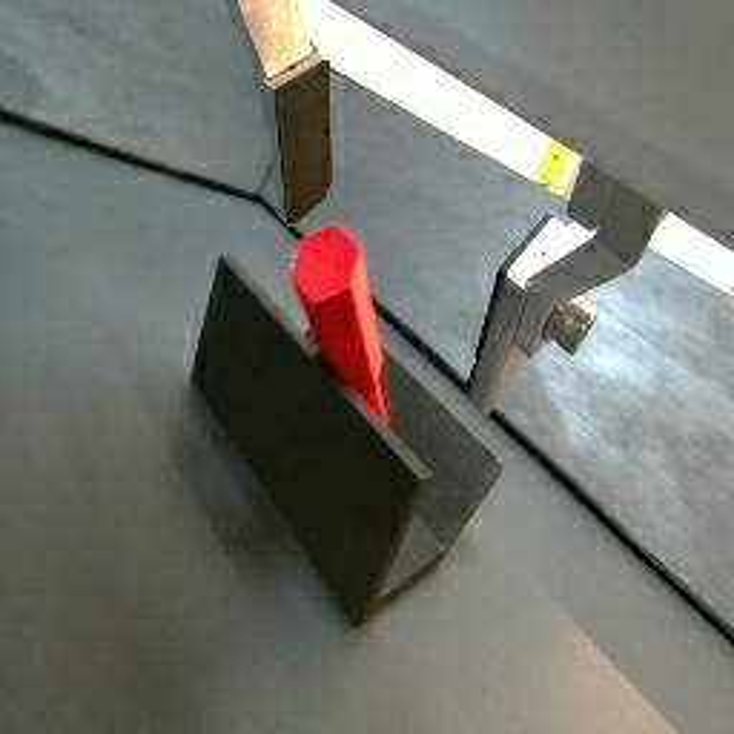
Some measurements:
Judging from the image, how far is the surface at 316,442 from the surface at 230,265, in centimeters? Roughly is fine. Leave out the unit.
7
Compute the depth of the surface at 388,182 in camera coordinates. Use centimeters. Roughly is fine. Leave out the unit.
51
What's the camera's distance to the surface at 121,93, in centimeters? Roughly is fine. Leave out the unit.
41
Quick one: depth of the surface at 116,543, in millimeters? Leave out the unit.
134
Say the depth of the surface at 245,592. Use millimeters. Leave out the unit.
143
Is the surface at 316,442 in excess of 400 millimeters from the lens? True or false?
false
